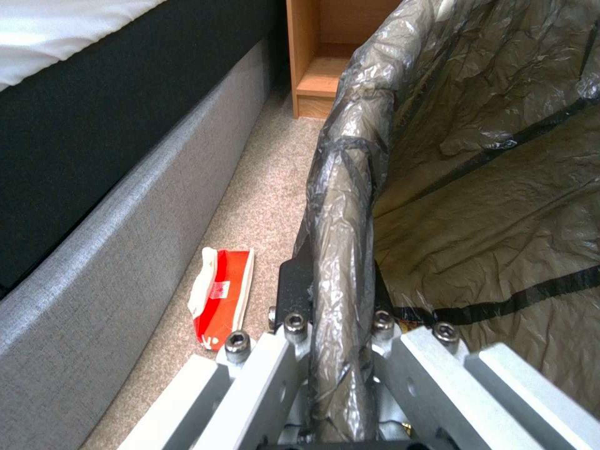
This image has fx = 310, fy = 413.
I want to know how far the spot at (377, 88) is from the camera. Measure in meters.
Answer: Looks like 0.13 m.
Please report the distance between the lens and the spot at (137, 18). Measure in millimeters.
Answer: It's about 450 mm away.
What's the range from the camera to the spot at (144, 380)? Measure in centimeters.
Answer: Roughly 50 cm from the viewpoint.
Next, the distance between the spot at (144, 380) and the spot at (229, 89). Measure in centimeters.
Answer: It comes to 47 cm.
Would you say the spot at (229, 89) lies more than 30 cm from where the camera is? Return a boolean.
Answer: True
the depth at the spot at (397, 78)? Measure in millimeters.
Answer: It's about 134 mm away.
